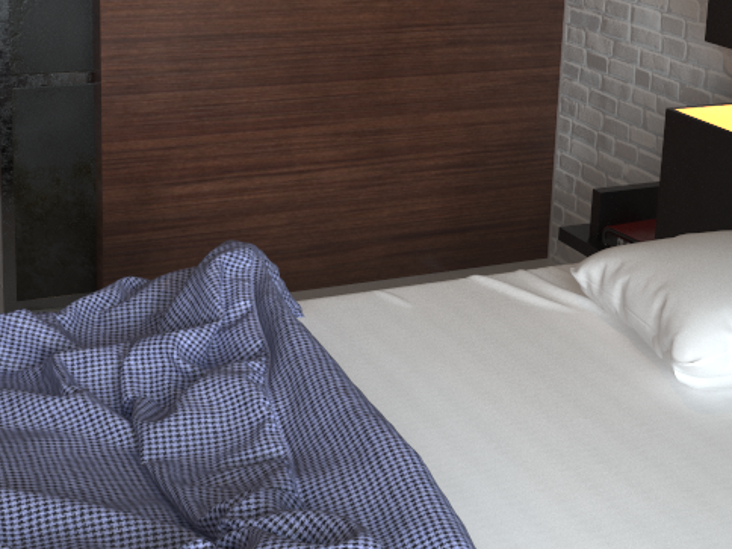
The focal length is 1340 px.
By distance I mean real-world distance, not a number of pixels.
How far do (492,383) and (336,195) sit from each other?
162 cm

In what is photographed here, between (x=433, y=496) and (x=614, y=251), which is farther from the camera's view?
(x=614, y=251)

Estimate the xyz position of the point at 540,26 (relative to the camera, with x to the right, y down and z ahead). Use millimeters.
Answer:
(563, -794, 4234)

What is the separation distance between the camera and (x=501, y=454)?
92.8 inches

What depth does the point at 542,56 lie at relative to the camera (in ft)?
14.0

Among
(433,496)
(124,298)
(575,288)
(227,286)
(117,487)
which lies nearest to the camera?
(433,496)

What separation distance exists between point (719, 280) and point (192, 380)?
3.51 feet

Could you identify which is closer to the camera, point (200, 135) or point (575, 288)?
point (575, 288)

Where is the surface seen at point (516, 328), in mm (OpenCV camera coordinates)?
(318, 112, 2865)

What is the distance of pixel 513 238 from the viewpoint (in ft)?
14.7

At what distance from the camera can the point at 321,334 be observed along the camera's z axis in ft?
9.19

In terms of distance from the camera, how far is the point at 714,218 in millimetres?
3248

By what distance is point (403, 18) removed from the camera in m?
4.02

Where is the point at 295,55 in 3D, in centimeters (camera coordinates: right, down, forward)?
(-21, -65, 392)

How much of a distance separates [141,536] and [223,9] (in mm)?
2187

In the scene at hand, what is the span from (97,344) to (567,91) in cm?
220

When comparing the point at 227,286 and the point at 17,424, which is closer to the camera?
the point at 17,424

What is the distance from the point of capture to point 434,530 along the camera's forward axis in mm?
1867

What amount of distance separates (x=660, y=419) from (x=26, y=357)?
3.80 ft

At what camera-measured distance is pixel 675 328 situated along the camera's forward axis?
2.59 m

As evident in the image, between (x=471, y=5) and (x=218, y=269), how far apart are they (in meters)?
1.92

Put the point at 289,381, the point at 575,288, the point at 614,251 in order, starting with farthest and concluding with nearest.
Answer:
the point at 575,288 > the point at 614,251 > the point at 289,381

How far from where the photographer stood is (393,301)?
298 cm
